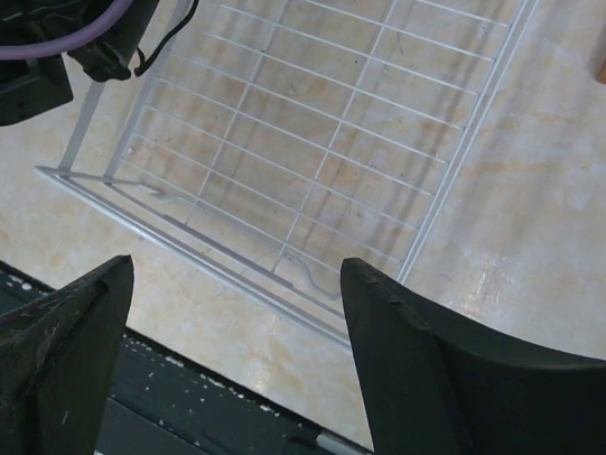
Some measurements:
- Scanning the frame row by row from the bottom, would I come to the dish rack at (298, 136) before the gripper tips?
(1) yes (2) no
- (2) no
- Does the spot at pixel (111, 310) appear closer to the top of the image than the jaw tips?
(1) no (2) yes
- (1) no
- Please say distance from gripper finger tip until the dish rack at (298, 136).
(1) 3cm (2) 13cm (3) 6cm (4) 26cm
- (4) 26cm
